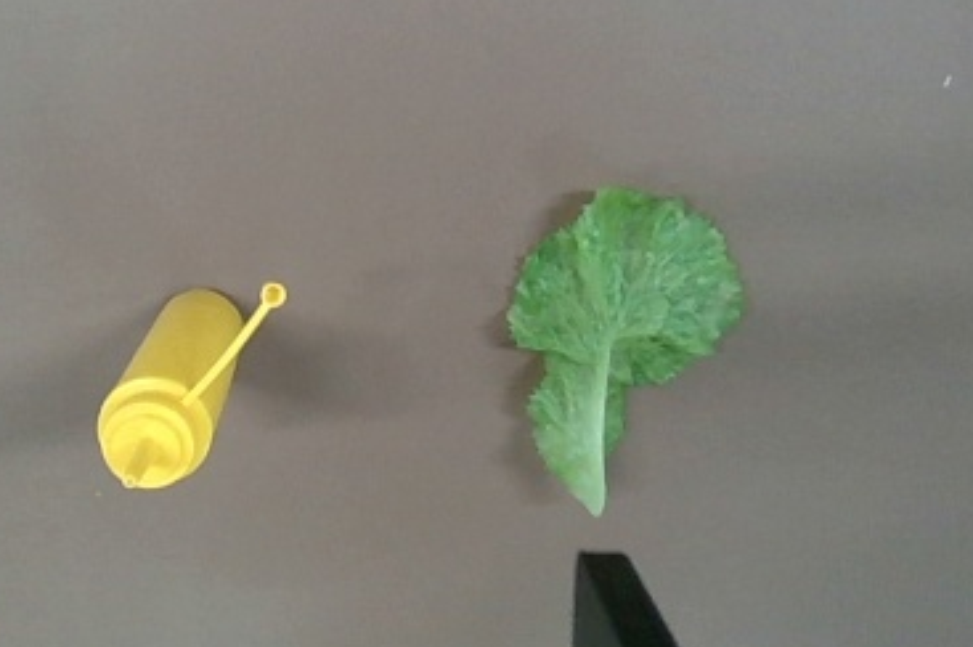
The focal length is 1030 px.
Which way would a fan aimed from the green lettuce leaf at the yellow squeeze bottle at pixel 160,417 push the air, left or right as seen by the camera?
left
Suppose each object is pasted where the other one was. Is the yellow squeeze bottle at pixel 160,417 now to the left or right of the green lettuce leaf?
right
